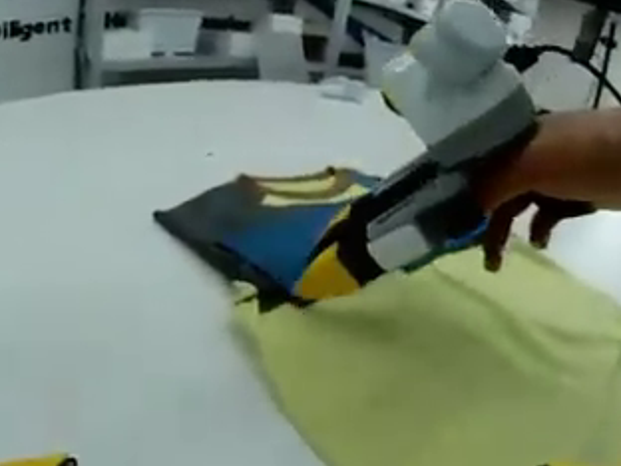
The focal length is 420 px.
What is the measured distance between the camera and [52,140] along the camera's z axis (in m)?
0.520

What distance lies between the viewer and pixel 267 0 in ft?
9.133

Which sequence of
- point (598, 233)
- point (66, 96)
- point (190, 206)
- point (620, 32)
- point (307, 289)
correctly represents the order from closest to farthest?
1. point (307, 289)
2. point (190, 206)
3. point (598, 233)
4. point (66, 96)
5. point (620, 32)

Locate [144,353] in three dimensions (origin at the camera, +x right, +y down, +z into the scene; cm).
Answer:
(-9.2, 6.4, 21.3)

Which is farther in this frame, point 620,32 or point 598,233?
point 620,32

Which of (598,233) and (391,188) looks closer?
(391,188)

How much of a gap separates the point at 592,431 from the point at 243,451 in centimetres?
21.5

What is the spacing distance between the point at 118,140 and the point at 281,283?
0.395 metres

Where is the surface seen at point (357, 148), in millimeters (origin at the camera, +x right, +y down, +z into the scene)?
(74, -135, 664)

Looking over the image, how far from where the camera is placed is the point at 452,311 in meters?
0.296

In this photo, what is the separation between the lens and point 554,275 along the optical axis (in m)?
0.385

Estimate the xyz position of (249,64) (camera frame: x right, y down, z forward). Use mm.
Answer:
(-343, -971, 2282)

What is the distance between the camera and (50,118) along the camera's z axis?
62.9 centimetres

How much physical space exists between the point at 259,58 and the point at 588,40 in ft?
5.815

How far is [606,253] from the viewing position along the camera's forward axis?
1.600ft

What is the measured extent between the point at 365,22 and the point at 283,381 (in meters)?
3.844

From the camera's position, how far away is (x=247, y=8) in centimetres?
272.3

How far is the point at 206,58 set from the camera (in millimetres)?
2127

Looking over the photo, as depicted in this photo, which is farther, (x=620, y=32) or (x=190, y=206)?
(x=620, y=32)

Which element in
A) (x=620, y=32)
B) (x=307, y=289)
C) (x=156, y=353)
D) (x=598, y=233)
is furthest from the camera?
(x=620, y=32)

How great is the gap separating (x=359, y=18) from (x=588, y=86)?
3094 millimetres

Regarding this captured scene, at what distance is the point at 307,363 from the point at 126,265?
151 mm

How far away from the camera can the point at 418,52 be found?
0.619 ft
